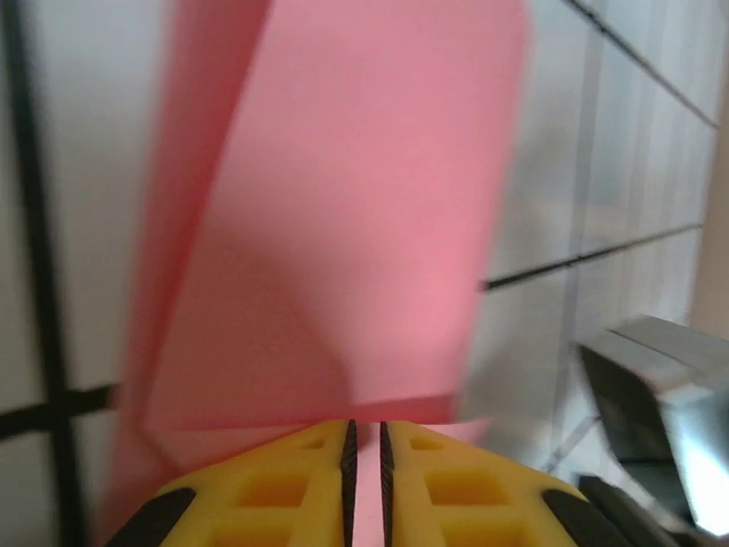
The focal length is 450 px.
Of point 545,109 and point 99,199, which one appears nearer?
point 99,199

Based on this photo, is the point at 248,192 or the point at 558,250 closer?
the point at 248,192

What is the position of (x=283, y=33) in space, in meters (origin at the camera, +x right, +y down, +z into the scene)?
(-0.014, -0.042, 0.078)

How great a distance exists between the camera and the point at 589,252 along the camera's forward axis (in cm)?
21.7

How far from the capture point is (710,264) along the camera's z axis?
1.695 feet

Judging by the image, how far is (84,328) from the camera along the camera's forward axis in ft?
0.20

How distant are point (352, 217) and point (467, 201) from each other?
48 mm

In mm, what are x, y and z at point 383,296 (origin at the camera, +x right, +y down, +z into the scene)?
(5, 5, 104)

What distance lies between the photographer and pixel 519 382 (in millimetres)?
177

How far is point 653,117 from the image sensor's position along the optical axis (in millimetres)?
274

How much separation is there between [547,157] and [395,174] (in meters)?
0.09

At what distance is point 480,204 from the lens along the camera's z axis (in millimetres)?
135

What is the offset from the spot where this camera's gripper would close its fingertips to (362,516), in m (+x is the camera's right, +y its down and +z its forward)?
(-0.001, 0.023, 0.012)

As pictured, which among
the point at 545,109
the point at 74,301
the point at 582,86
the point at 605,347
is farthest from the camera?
the point at 582,86

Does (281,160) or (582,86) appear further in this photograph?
(582,86)

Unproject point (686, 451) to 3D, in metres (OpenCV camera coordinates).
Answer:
(0.073, 0.039, 0.100)

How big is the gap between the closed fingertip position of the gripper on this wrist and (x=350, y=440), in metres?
0.01

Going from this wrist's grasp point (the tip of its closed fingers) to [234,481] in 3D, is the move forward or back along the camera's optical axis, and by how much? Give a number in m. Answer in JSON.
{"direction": "back", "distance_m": 0.027}

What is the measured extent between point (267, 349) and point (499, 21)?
114 millimetres

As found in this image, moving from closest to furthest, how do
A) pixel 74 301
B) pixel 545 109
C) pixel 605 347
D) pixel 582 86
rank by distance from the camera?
1. pixel 74 301
2. pixel 605 347
3. pixel 545 109
4. pixel 582 86

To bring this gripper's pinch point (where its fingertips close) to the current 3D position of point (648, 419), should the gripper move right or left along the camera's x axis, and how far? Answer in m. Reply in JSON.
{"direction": "right", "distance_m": 0.068}

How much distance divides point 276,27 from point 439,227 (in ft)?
0.21

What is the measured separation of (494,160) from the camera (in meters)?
0.14

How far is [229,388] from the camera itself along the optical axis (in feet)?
0.25

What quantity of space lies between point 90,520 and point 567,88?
0.19m

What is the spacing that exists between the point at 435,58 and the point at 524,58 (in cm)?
5.0

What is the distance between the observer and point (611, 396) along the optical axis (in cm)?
12.2
